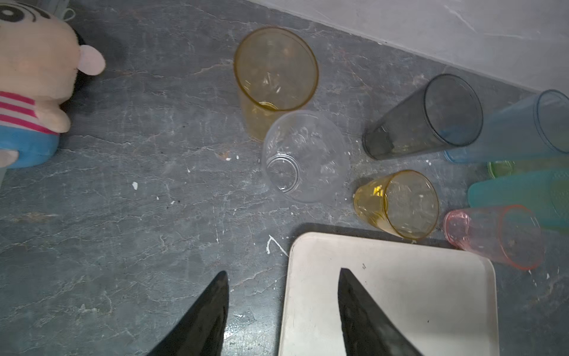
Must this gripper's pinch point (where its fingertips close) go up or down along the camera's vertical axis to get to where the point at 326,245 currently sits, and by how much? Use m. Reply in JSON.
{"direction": "down", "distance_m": 0.061}

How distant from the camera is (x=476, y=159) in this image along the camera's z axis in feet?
1.157

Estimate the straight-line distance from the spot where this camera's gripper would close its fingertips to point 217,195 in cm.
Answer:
22.6

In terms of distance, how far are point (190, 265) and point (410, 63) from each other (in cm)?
52.3

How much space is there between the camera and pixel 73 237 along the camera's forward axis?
10.06 inches

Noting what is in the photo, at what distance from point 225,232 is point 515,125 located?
1.433 feet

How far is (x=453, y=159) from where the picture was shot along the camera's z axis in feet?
1.285

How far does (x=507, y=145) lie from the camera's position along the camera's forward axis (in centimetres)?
29.4

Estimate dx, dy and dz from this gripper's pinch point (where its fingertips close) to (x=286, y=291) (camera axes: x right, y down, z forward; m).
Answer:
(0.004, 0.113, 0.192)

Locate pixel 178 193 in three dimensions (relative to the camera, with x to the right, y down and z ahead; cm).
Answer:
(-15.3, 3.3, 28.7)

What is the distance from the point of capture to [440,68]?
424 millimetres

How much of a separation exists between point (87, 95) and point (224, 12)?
0.242m

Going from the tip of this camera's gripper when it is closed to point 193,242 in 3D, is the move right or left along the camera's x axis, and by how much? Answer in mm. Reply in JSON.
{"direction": "left", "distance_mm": 128}

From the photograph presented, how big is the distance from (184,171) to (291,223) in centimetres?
17.6

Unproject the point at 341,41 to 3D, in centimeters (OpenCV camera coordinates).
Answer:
(11.0, -22.8, 38.2)

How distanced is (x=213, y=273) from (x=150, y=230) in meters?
0.102

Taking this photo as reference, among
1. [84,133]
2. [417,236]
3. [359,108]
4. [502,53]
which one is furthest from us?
[502,53]

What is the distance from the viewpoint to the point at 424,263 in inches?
13.53

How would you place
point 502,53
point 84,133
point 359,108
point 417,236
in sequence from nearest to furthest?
point 417,236 < point 84,133 < point 359,108 < point 502,53

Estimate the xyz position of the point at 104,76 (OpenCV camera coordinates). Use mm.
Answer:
(-262, -126, 290)

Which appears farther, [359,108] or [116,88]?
[359,108]

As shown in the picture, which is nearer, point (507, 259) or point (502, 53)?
point (507, 259)

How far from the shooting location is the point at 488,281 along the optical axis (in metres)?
0.360

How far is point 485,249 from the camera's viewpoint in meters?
0.298

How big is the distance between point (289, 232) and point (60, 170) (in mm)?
321

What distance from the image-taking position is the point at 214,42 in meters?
0.331

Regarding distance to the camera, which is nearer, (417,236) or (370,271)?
(417,236)
